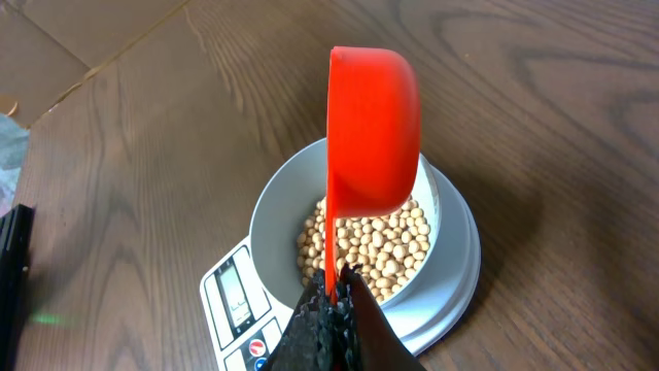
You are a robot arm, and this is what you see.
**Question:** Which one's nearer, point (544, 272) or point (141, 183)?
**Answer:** point (544, 272)

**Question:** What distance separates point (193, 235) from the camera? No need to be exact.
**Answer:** 36 centimeters

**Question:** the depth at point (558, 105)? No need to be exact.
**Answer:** 27 centimeters

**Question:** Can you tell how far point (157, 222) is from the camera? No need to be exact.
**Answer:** 40 centimeters

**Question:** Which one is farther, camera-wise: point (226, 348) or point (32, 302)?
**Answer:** point (32, 302)

